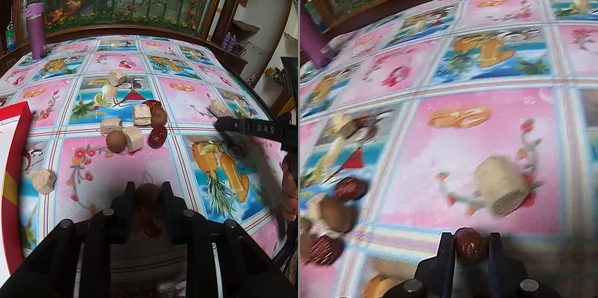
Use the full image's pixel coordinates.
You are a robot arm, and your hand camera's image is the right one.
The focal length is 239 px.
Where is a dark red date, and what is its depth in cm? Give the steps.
Position in the image: (470, 244)
Edges: (470, 228), (470, 262)
Size in pixels = 262 − 228 = 34 px
Actual size ≈ 1.8 cm
Distance = focal length × actual size ÷ size in pixels = 239 × 1.8 ÷ 34 = 12.7 cm
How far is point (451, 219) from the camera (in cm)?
14.6
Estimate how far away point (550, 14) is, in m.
0.276
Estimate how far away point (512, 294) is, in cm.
7.6
